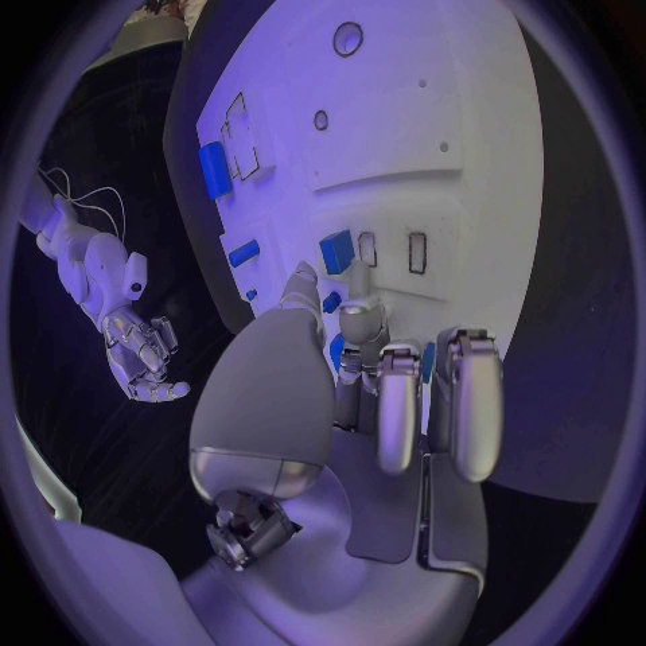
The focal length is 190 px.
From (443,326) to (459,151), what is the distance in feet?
0.328

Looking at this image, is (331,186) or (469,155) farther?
(331,186)

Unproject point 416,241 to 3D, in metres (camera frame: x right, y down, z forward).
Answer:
(0.058, -0.042, 0.108)

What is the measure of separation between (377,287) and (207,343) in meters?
1.098

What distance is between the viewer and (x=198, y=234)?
381 mm

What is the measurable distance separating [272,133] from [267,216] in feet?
0.249

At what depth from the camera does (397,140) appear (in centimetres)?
8.3

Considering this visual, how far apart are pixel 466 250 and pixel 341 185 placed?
3.82 inches

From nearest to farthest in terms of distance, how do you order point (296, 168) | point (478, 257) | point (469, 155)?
point (469, 155), point (478, 257), point (296, 168)

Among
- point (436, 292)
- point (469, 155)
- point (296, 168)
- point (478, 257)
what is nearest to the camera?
point (469, 155)

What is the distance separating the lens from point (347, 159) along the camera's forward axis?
0.352 ft

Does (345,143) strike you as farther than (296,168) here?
No

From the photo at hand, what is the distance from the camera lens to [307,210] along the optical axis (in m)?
0.158

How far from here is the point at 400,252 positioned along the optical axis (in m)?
0.119

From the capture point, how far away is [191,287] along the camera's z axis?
2.491 feet

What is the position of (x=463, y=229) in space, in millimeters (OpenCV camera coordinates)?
(84, -46, 89)

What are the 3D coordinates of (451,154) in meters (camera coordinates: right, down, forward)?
(0.068, -0.073, 0.070)

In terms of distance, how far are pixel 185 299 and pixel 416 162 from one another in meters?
1.022

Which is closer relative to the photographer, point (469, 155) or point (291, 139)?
point (469, 155)

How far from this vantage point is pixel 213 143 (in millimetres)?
166

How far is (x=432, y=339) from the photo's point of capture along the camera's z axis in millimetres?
140

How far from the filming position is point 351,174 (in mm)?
111

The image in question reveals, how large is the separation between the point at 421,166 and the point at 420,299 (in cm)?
7.8
